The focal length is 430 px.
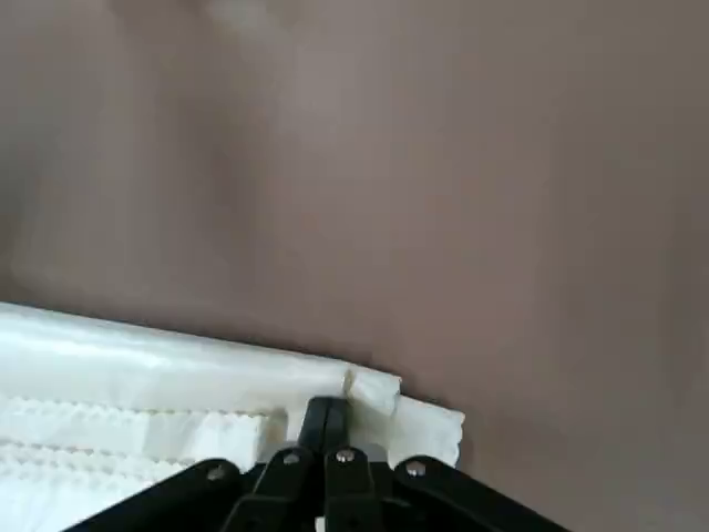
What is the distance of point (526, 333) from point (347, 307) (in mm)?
69

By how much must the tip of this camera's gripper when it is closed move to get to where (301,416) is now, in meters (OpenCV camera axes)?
(-0.012, 0.001, 0.004)

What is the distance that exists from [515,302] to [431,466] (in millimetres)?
84

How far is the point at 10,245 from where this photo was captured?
0.197m

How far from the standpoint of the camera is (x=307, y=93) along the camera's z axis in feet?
0.649

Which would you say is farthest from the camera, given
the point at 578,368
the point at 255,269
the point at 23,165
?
the point at 23,165

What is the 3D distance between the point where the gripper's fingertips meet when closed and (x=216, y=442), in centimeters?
4.5

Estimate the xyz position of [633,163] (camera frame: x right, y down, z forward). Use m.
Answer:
(0.112, -0.042, 0.172)

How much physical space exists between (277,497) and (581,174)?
16.2 centimetres

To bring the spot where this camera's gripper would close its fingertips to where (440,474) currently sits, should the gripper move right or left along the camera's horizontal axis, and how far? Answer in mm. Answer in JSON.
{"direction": "right", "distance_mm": 28}

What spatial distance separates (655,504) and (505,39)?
0.632 ft

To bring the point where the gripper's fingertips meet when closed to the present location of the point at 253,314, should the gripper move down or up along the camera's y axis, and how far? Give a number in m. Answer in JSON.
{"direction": "up", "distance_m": 0.036}

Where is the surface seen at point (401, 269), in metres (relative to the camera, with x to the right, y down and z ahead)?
(0.018, 0.001, 0.173)

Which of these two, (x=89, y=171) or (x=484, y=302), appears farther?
(x=89, y=171)

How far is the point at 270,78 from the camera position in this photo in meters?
0.202

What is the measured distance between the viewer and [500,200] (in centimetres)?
17.5

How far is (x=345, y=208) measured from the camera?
0.182m

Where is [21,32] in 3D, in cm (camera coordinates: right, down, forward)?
(-17.7, -12.5, 22.7)

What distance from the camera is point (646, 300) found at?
159mm

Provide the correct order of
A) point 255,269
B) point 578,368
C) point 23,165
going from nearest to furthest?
1. point 578,368
2. point 255,269
3. point 23,165

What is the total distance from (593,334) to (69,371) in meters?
0.201

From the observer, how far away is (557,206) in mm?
172

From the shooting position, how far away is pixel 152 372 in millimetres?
162

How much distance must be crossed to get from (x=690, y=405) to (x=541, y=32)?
0.536 feet

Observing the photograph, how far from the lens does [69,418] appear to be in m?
0.168

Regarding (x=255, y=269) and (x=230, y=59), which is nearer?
(x=255, y=269)
